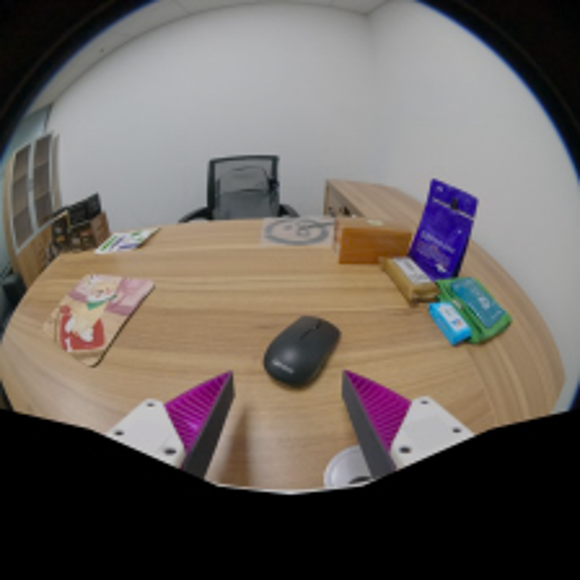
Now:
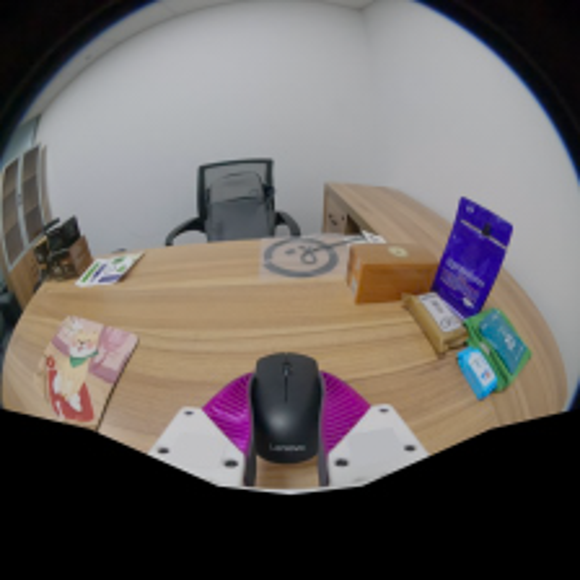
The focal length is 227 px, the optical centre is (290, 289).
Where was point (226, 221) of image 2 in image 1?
[233, 210]
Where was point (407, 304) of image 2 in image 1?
[384, 266]
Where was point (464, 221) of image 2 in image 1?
[435, 199]
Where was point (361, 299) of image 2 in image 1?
[343, 259]
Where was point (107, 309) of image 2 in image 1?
[126, 267]
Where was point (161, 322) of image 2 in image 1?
[176, 272]
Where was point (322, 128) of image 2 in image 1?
[325, 128]
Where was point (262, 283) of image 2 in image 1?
[262, 247]
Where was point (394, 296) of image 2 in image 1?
[373, 259]
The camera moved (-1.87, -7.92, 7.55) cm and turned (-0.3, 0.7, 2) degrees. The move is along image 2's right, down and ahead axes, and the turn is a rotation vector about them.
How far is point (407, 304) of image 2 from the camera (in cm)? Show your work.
In image 1: (384, 266)
Lens distortion: too large to triangulate
Depth by eye ≈ 34.1 cm
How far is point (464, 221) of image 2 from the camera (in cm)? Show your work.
In image 1: (435, 199)
Lens distortion: too large to triangulate
Depth by eye ≈ 29.3 cm
